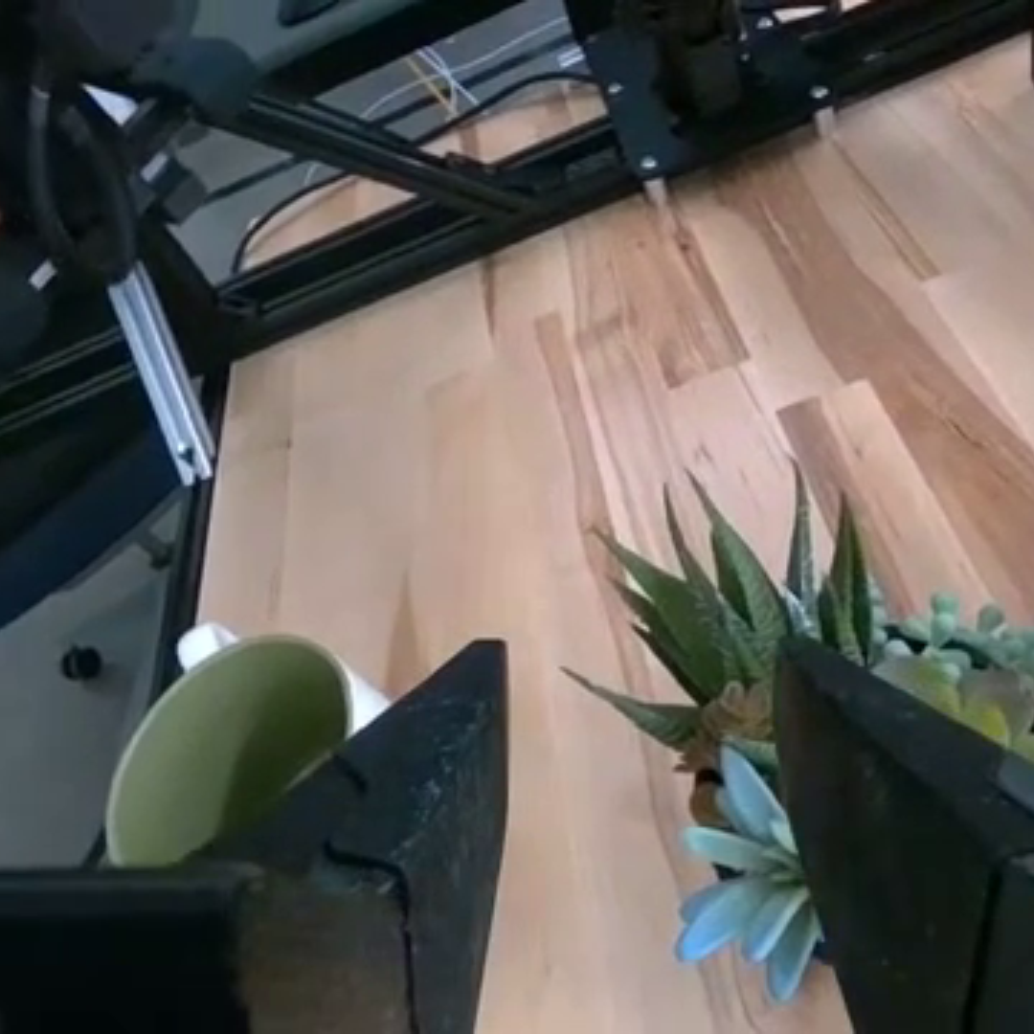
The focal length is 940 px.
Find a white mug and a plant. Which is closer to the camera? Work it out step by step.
White mug: at (268, 702), depth ≈ 34.9 cm
Plant: at (753, 909), depth ≈ 22.5 cm
Comparison: 22.5 < 34.9
Answer: plant
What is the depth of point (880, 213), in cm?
49.6
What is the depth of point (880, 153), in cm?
52.6
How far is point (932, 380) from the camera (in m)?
0.42
